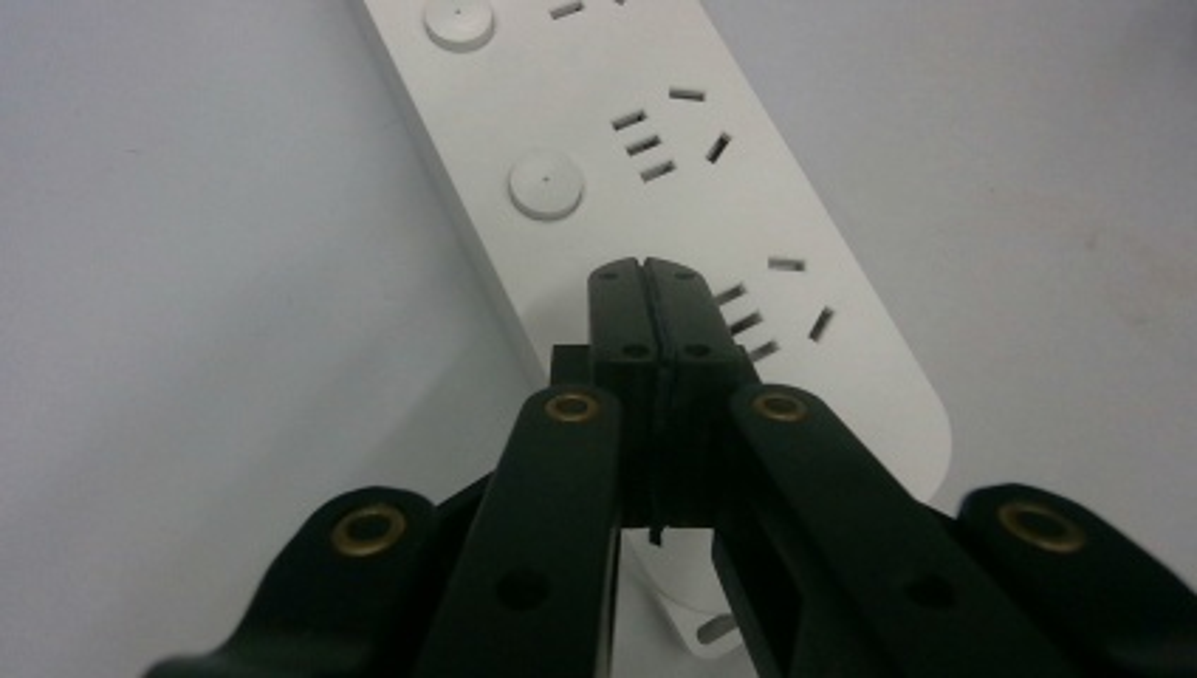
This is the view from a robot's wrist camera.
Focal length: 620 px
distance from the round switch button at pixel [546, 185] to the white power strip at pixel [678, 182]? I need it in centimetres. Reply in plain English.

The round switch button at pixel [546, 185] and the white power strip at pixel [678, 182] sit about 2.7 cm from each other.

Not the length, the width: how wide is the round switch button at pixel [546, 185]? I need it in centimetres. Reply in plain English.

A grasp on the round switch button at pixel [546, 185] requires a jaw opening of about 1.4 cm.

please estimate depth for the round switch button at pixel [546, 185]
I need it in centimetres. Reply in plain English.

In camera coordinates, the round switch button at pixel [546, 185] has a depth of 12.2 cm.

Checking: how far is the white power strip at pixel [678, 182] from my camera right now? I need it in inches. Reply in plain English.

The depth of the white power strip at pixel [678, 182] is 5.0 in.

